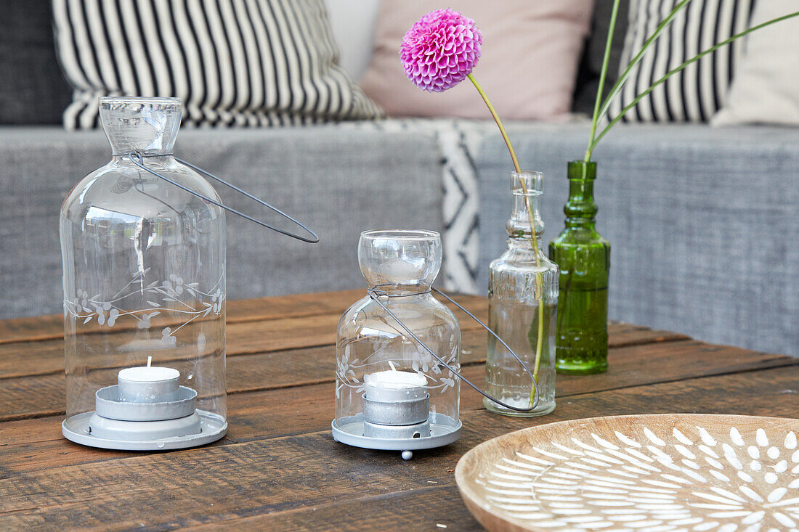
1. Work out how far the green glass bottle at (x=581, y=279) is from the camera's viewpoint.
103.6 cm
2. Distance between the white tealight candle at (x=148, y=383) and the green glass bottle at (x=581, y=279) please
36.2 cm
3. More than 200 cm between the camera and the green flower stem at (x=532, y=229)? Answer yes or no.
no
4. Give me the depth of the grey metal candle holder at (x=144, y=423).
82.3 cm
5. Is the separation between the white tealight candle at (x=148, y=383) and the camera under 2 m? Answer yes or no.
yes
